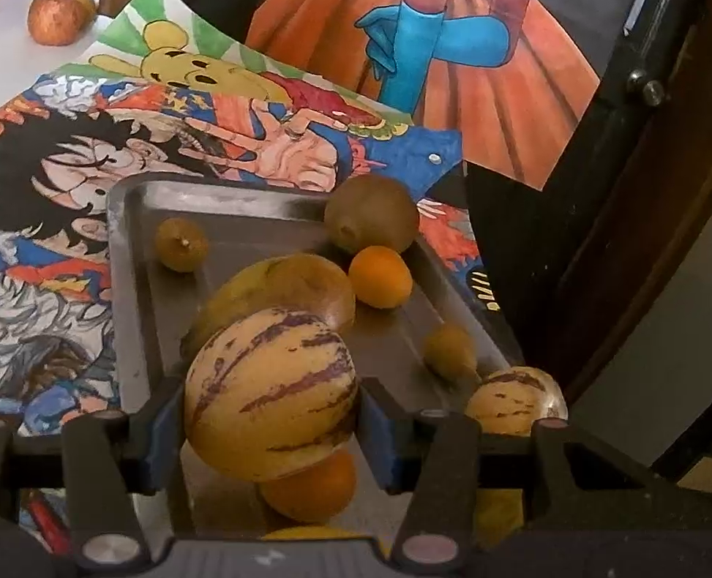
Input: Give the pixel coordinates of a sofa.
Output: no sofa visible
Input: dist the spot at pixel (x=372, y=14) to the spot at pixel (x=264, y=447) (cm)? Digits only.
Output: 79.6
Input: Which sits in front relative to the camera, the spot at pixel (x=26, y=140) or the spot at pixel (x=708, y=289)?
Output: spot at pixel (x=26, y=140)
